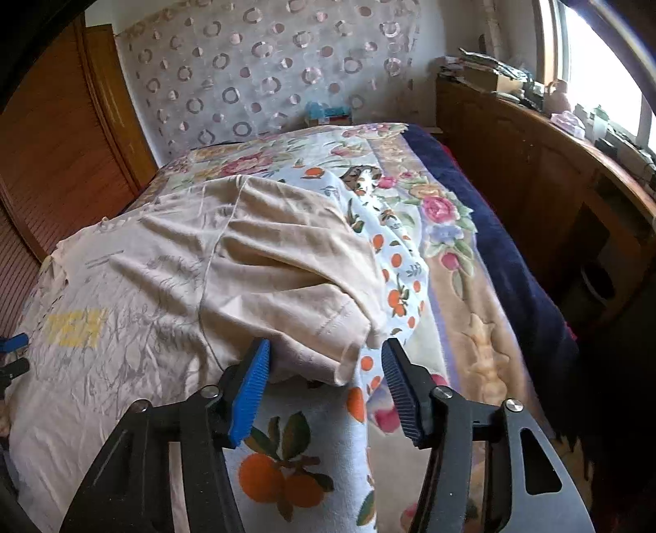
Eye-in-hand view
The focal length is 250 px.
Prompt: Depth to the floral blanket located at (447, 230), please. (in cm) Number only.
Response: 57.3

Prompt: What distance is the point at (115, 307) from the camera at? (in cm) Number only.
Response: 19.3

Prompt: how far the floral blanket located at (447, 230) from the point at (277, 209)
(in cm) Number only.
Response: 49.5

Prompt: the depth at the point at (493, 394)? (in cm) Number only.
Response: 34.8

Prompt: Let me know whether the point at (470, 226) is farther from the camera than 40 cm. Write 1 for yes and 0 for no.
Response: 1

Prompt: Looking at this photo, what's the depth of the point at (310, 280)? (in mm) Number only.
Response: 170

